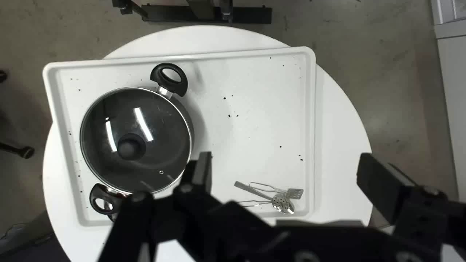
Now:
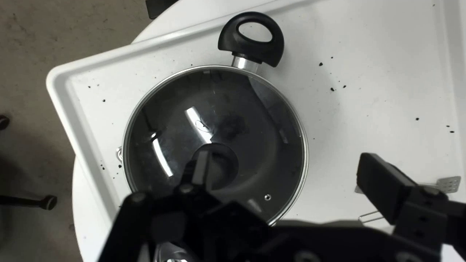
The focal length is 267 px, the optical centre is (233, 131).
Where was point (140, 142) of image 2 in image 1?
[96, 122]
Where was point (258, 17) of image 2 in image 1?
[173, 67]
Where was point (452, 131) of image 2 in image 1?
[301, 159]
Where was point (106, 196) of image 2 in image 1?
[69, 156]
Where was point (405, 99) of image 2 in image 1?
[274, 132]
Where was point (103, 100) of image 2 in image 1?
[79, 89]
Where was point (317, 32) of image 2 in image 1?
[225, 78]
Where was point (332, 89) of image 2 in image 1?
[229, 116]
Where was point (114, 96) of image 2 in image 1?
[86, 88]
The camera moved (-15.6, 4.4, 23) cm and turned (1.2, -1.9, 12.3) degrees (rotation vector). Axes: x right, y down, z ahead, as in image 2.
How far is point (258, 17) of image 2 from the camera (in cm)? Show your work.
Match in image 1: (173, 67)
Lens distortion: small
Without the rotation = (173, 67) rotated by (-1.2, 1.9, -12.3) degrees = (171, 86)
Parallax in x = 171 − 258 = -87 px
Pixels from centre = 171 − 233 = -62 px
Depth = (focal length × move right − pixels from centre × move ahead) ÷ parallax = (267 × (-15.6) − (-62) × 23) ÷ (-87) = (-4165.2 − (-1426)) ÷ (-87) = -2739.2 ÷ (-87) = 31.5 cm
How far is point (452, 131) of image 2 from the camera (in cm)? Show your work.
Match in image 1: (301, 159)
Lens distortion: small
Without the rotation = (301, 159) rotated by (-1.2, 1.9, -12.3) degrees = (316, 149)
Parallax in x = 316 − 452 = -136 px
Pixels from centre = 316 − 233 = 83 px
Depth = (focal length × move right − pixels from centre × move ahead) ÷ parallax = (267 × (-15.6) − 83 × 23) ÷ (-136) = (-4165.2 − 1909) ÷ (-136) = -6074.2 ÷ (-136) = 44.7 cm
